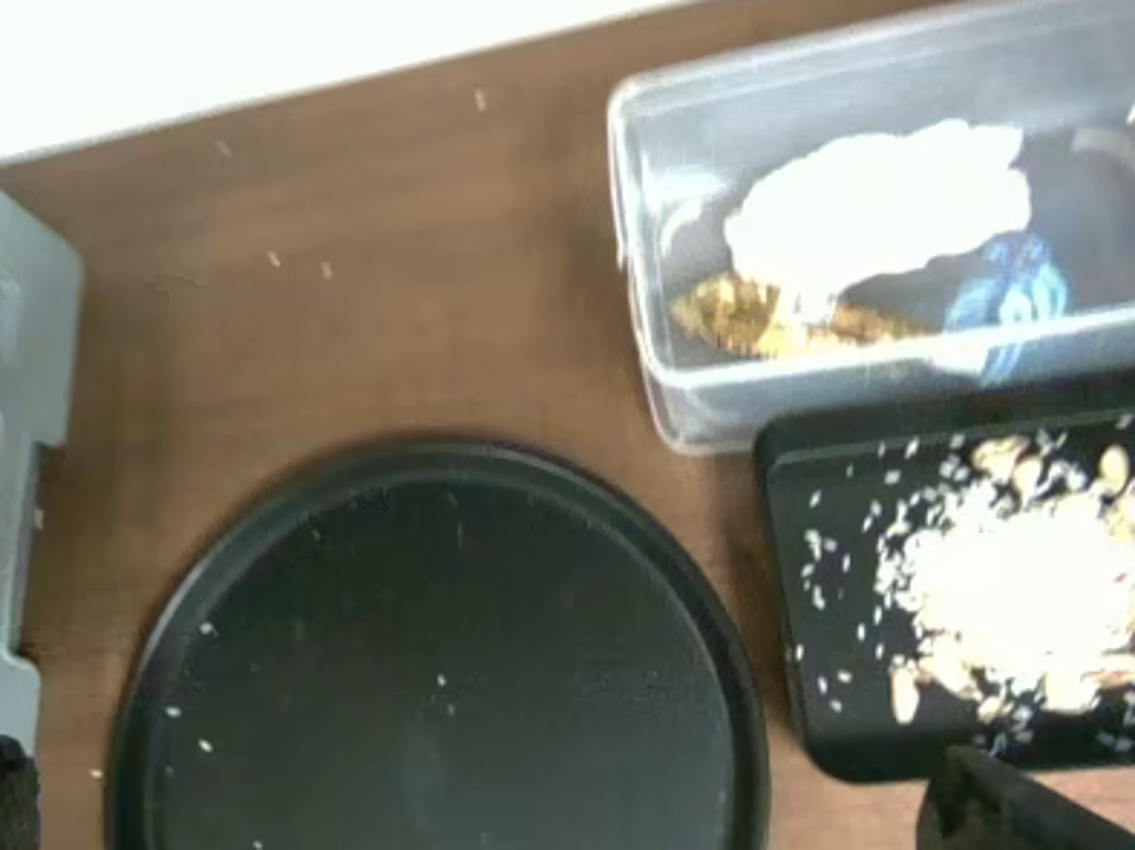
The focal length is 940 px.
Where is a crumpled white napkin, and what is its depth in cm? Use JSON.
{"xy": [871, 200], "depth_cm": 52.9}
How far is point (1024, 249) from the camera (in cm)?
52.3
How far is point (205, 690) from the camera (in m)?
0.549
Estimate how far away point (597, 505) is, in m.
0.528
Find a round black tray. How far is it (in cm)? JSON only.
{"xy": [422, 687], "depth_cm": 51.9}
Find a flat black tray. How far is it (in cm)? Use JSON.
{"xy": [799, 597], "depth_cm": 48.9}
